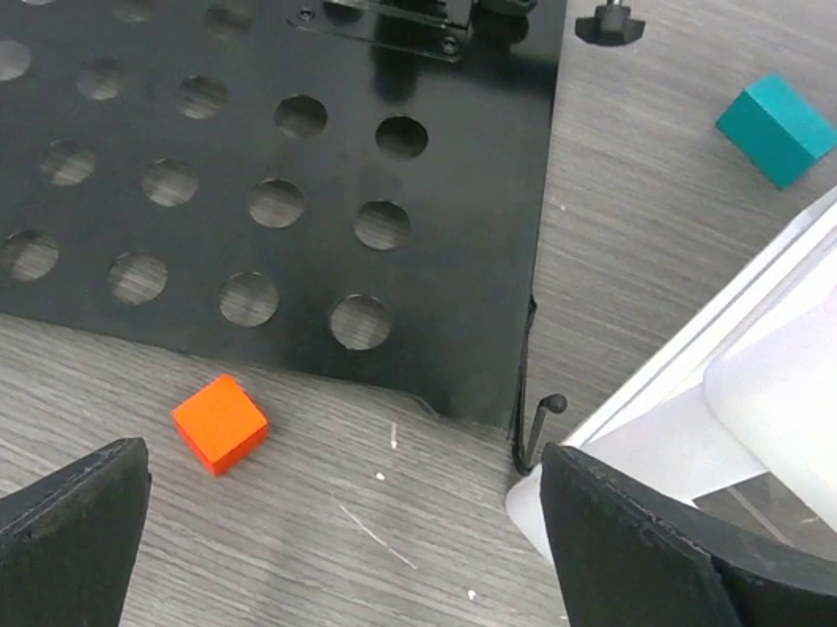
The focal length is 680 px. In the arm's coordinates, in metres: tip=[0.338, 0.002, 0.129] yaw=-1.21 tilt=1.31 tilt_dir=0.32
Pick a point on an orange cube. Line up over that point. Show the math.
Orange cube: pixel (218, 418)
Spot straight below the gripper: (302, 556)
Error right in the picture ≈ -0.033 m
Error up in the picture ≈ 0.043 m
Picture right, in the arm's axes = (cos(yaw), sin(yaw)) = (cos(-1.21), sin(-1.21)) = (0.353, -0.936)
Picture up, in the arm's axes = (-sin(yaw), cos(yaw)) = (0.936, 0.353)
Move = error right × picture right + error up × picture up = -0.033 × (0.353, -0.936) + 0.043 × (0.936, 0.353) = (0.029, 0.046) m
Target = tip + move = (0.338, 0.002) + (0.029, 0.046) = (0.367, 0.048) m
Length of the move = √(0.029² + 0.046²) = 0.054 m
Lined up before the move (within 0.02 m)? 0.054 ≥ 0.02, so no
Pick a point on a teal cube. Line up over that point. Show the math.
Teal cube: pixel (770, 122)
Spot straight below the gripper: (302, 556)
Error right in the picture ≈ 0.222 m
Error up in the picture ≈ 0.209 m
Picture right, in the arm's axes = (cos(yaw), sin(yaw)) = (cos(-1.21), sin(-1.21)) = (0.353, -0.936)
Picture up, in the arm's axes = (-sin(yaw), cos(yaw)) = (0.936, 0.353)
Move = error right × picture right + error up × picture up = 0.222 × (0.353, -0.936) + 0.209 × (0.936, 0.353) = (0.274, -0.134) m
Target = tip + move = (0.338, 0.002) + (0.274, -0.134) = (0.612, -0.132) m
Length of the move = √(0.274² + (-0.134)²) = 0.305 m
Lined up before the move (within 0.02 m)? 0.305 ≥ 0.02, so no
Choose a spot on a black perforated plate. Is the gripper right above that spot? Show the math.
Black perforated plate: pixel (194, 177)
Spot straight below the gripper: (302, 556)
Error right in the picture ≈ -0.053 m
Error up in the picture ≈ 0.161 m
Picture right, in the arm's axes = (cos(yaw), sin(yaw)) = (cos(-1.21), sin(-1.21)) = (0.353, -0.936)
Picture up, in the arm's axes = (-sin(yaw), cos(yaw)) = (0.936, 0.353)
Move = error right × picture right + error up × picture up = -0.053 × (0.353, -0.936) + 0.161 × (0.936, 0.353) = (0.132, 0.106) m
Target = tip + move = (0.338, 0.002) + (0.132, 0.106) = (0.470, 0.108) m
Length of the move = √(0.132² + 0.106²) = 0.169 m
Lined up (within 0.02 m)? 0.169 ≥ 0.02, so no
